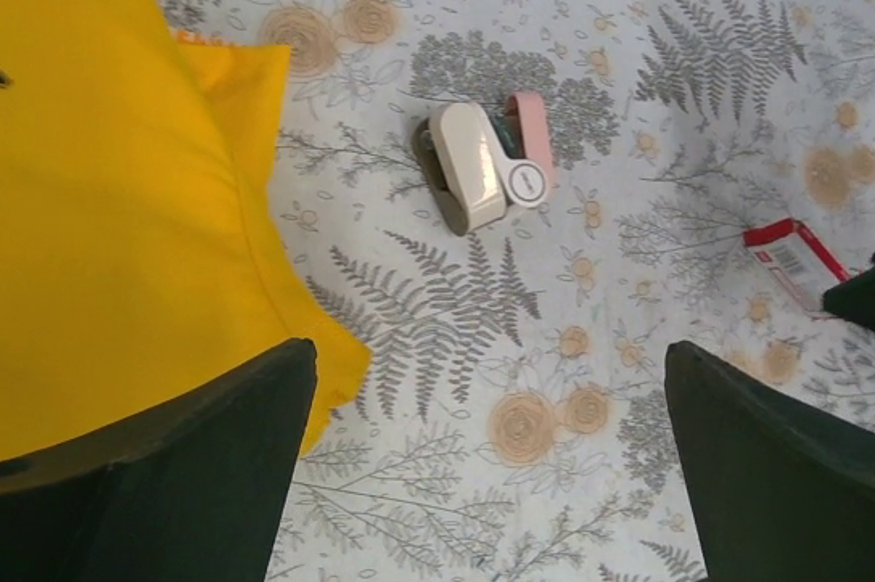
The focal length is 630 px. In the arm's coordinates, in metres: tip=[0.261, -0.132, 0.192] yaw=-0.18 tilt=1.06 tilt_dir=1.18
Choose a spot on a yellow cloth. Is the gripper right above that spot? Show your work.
Yellow cloth: at (139, 278)
Going straight down, the gripper lands at: (366, 356)
Gap right in the picture ≈ -0.093 m
Gap up in the picture ≈ 0.027 m
Picture right, in the arm's axes = (cos(yaw), sin(yaw)) = (cos(-0.18), sin(-0.18)) = (0.984, -0.179)
Picture up, in the arm's axes = (-sin(yaw), cos(yaw)) = (0.179, 0.984)
Move = gap right × picture right + gap up × picture up = -0.093 × (0.984, -0.179) + 0.027 × (0.179, 0.984) = (-0.087, 0.043) m
Goal = tip + move = (0.261, -0.132) + (-0.087, 0.043) = (0.174, -0.089) m
Length of the move = √((-0.087)² + 0.043²) = 0.097 m
Lined up (within 0.02 m)? 0.097 ≥ 0.02, so no
